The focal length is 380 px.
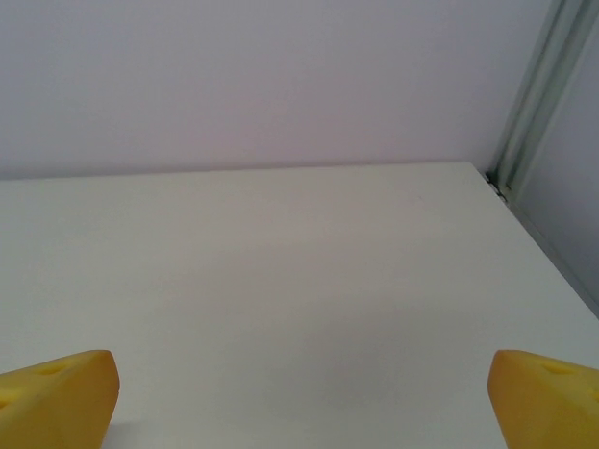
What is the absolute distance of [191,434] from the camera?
9.87 inches

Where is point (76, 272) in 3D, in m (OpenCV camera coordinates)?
(-0.214, 0.046, 0.360)

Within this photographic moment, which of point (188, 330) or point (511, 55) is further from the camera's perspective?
point (511, 55)

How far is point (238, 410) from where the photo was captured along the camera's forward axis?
0.263m

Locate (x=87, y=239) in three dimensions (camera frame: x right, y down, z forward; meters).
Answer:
(-0.223, 0.016, 0.396)

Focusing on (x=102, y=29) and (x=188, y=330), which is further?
(x=102, y=29)

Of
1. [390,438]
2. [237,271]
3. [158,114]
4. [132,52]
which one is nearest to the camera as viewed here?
[390,438]

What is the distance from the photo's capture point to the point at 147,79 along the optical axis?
43.8cm

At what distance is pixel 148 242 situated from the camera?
1.288ft

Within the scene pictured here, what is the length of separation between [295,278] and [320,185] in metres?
0.159

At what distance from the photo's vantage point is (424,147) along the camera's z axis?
52.5cm

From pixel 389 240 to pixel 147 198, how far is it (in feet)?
0.944

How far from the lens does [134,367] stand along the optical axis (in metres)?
0.287

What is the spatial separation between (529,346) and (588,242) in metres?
0.183

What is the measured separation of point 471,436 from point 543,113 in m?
0.395

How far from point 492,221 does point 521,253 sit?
0.167 feet

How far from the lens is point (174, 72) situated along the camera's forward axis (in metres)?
0.435

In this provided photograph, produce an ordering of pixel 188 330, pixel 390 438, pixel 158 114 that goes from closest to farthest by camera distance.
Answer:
pixel 390 438
pixel 188 330
pixel 158 114

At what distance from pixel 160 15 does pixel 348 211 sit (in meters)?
0.292

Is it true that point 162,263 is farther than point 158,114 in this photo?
No

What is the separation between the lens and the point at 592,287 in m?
0.386

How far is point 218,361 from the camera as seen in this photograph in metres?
0.291

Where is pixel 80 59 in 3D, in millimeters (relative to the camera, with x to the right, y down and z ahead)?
(-245, -185, 418)
